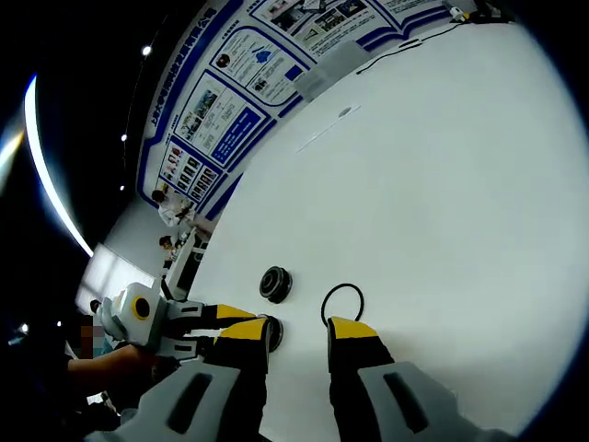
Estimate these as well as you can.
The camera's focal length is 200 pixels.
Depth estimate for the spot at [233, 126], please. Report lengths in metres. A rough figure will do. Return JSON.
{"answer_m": 2.1}
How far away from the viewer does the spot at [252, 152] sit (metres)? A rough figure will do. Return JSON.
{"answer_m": 2.5}
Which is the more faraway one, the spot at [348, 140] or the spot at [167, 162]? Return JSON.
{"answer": "spot at [167, 162]"}
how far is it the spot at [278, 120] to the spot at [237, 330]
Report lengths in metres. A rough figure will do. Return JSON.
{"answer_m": 2.4}
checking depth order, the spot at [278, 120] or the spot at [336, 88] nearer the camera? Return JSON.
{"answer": "spot at [336, 88]"}
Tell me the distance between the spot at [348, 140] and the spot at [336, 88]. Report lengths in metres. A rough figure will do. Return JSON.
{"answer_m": 0.6}
